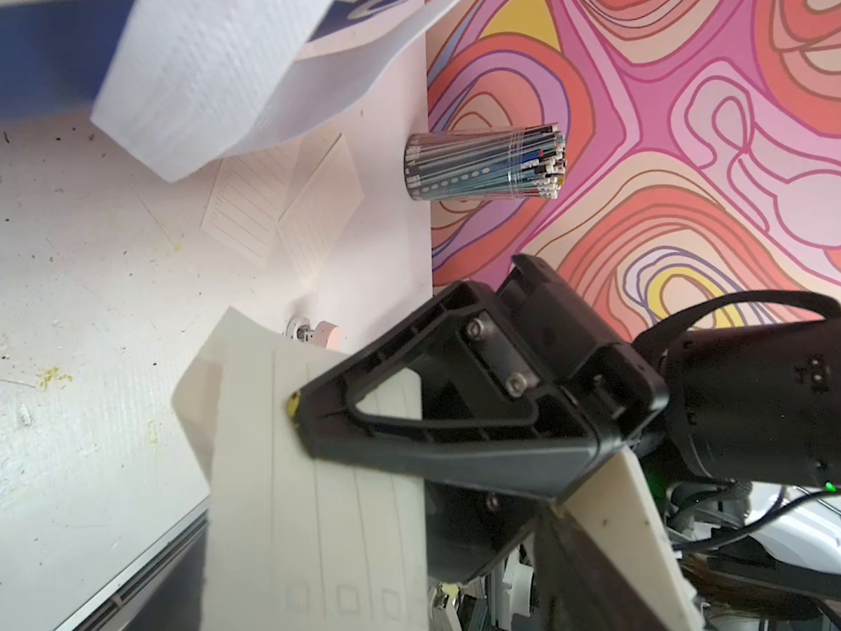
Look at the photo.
Prompt: fingertips to the lined white receipt near (314, 546), full move in tool frame pls
(in millimetres)
Response: For the jaws to reach the lined white receipt near (314, 546), they need to travel 15 millimetres left, 4 millimetres down and 1 millimetre back.

